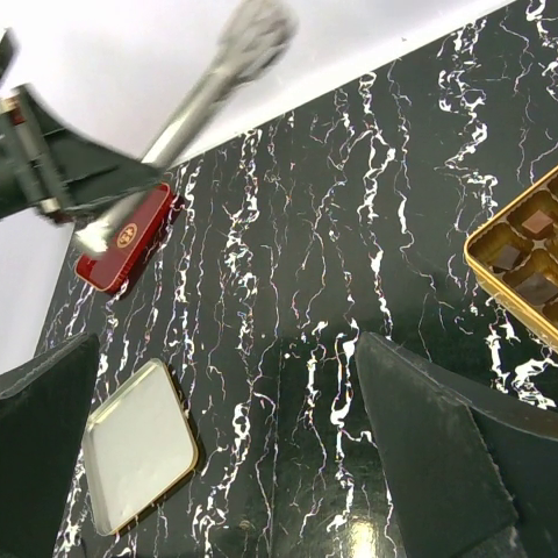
Q: Distance from the jaw tips to the gold compartmented box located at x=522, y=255 along the approach axis?
A: 21 cm.
Q: What distance along the pointing axis separates the jaws from the chocolate located at x=537, y=290?
A: 17 cm.
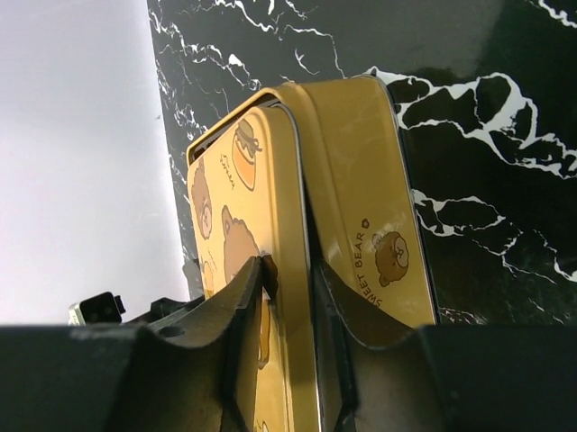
Q: Distance from the jaw tips to the gold compartmented box located at x=325, y=135 along the approach axis?
A: 4 cm.
